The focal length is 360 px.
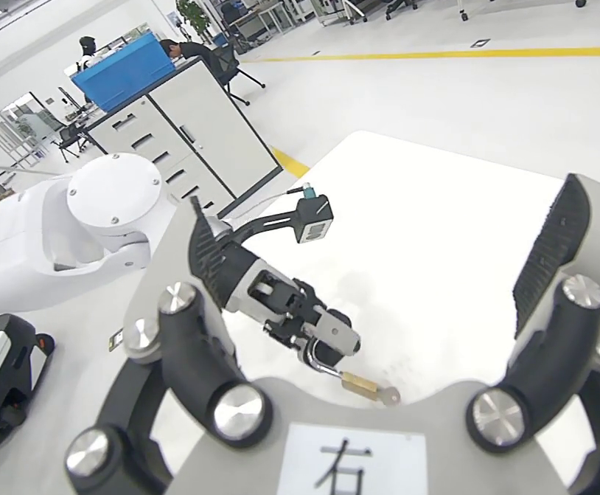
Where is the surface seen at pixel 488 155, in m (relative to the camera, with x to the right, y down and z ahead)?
(0.919, -0.435, 1.539)

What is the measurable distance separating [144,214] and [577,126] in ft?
5.76

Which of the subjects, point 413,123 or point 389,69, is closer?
point 413,123

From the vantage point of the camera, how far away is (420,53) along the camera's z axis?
2739 millimetres

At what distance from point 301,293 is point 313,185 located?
40.2 centimetres

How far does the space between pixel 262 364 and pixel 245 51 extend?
6.96 metres

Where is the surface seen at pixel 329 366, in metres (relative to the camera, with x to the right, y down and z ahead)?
(0.031, 0.110, 0.360)

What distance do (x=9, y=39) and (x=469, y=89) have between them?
22.020ft

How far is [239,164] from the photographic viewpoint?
8.155ft

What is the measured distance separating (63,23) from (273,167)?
5296 mm

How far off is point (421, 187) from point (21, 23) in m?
7.17

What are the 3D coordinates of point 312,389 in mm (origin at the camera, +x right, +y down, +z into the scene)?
(18, 152, 419)

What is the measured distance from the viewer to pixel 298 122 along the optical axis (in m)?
3.21

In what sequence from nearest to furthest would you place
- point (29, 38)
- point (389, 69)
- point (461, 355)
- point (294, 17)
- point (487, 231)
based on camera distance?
1. point (461, 355)
2. point (487, 231)
3. point (389, 69)
4. point (29, 38)
5. point (294, 17)

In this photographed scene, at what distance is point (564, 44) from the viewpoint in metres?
1.69

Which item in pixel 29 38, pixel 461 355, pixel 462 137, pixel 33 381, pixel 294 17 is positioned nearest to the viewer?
pixel 461 355

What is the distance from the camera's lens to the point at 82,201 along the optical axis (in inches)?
12.77

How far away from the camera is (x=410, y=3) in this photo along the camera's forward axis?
3.91 meters

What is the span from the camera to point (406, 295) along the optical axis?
1.364 feet

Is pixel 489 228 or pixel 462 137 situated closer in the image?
pixel 489 228

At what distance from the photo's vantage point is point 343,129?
261.3cm

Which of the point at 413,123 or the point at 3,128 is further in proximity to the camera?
the point at 3,128

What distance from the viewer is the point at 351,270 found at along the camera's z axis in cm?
49.4
